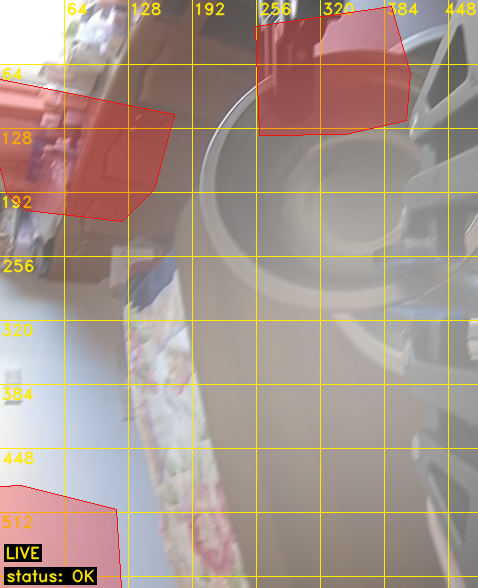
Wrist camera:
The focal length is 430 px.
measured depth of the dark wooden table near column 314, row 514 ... 0.30 m
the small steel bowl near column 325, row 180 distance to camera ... 0.20 m
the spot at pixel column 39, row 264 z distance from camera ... 2.08 m
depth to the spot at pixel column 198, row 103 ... 1.39 m
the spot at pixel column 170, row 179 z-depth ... 1.73 m
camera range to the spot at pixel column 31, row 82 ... 1.65 m
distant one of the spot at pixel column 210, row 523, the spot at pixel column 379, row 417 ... The spot at pixel column 210, row 523
